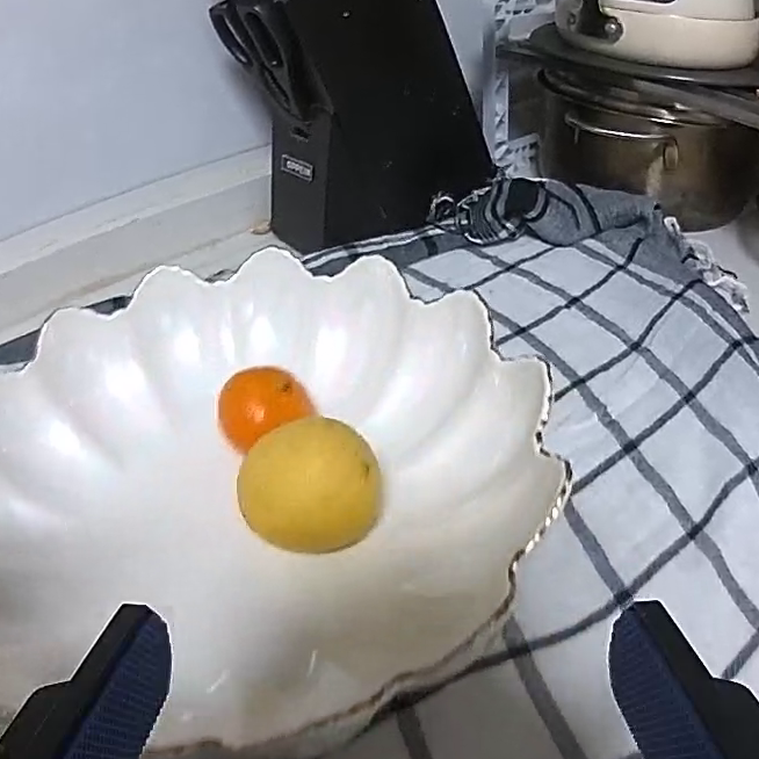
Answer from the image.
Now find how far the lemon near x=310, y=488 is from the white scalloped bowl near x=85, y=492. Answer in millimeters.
134 millimeters

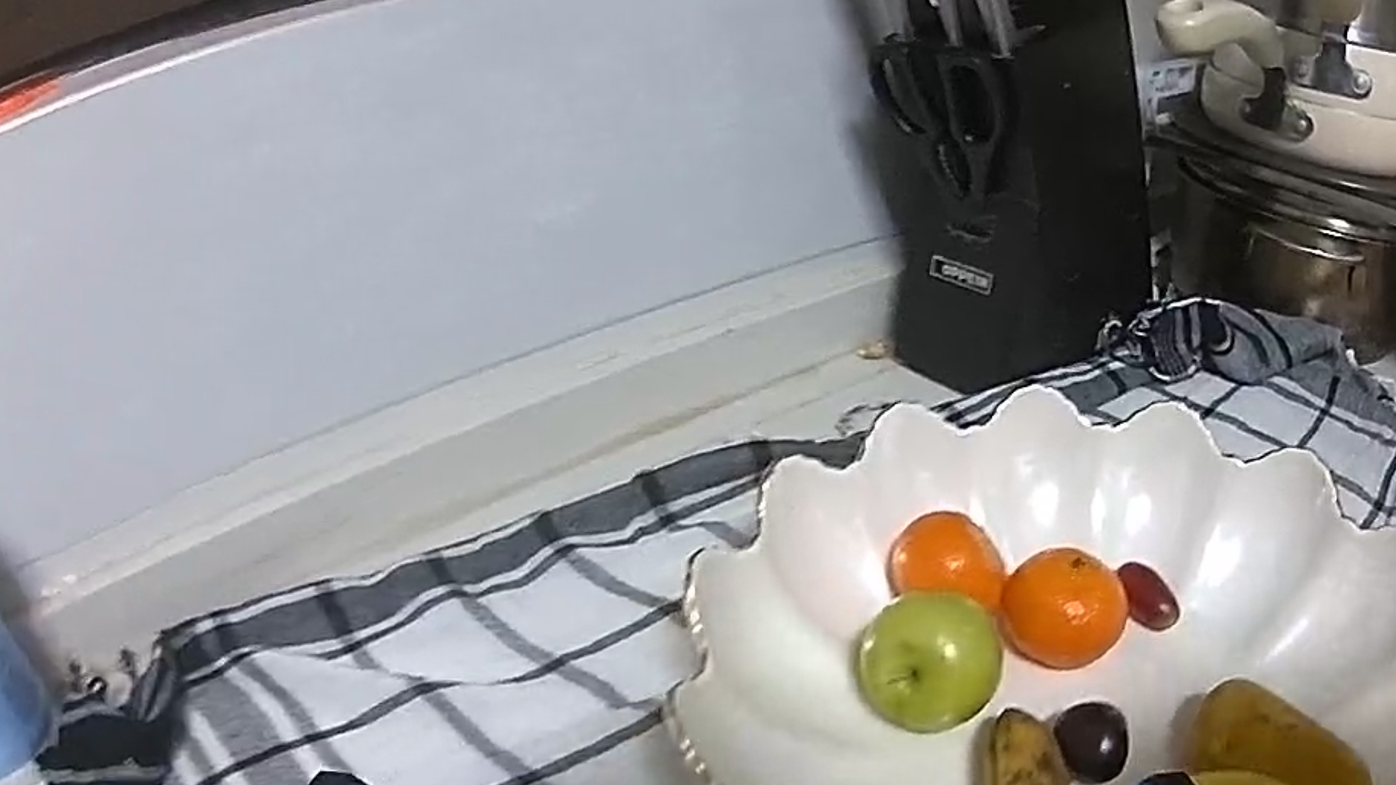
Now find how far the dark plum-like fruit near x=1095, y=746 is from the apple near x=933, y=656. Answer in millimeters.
62 millimeters

